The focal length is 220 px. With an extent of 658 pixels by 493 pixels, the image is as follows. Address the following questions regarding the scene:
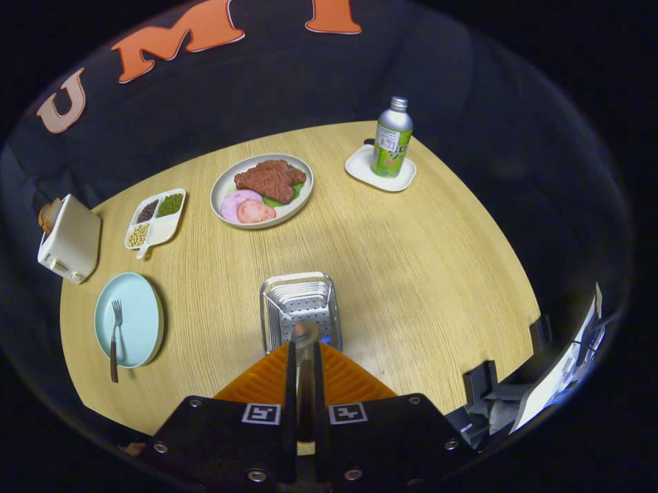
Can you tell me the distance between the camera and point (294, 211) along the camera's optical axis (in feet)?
1.190

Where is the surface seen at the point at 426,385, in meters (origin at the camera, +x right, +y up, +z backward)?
(0.144, -0.218, -0.233)

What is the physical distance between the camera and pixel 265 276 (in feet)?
1.072

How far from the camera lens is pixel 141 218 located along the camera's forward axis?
390mm

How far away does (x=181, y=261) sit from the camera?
34.2cm

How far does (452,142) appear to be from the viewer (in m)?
0.730

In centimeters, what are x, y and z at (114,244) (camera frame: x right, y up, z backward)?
(-52.6, 1.3, -36.7)

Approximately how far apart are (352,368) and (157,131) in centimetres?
77.1

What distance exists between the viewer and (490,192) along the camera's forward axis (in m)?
0.736

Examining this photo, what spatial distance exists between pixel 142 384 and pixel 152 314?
0.164m

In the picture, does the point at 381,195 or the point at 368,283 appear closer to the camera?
the point at 368,283

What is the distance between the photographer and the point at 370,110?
1.867ft

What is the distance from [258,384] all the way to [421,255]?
32.1 centimetres

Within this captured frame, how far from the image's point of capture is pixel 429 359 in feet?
0.836

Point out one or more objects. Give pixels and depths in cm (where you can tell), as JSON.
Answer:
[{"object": "wire cutlery holder", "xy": [299, 302]}, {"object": "white coaster", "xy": [371, 174], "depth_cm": 43.5}, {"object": "white toaster", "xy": [69, 238]}, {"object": "fork", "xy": [114, 339]}, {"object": "green bottle", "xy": [391, 137], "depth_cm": 32.9}, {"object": "spoon", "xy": [306, 335]}]

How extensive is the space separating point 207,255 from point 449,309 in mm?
409

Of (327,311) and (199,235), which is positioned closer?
(327,311)
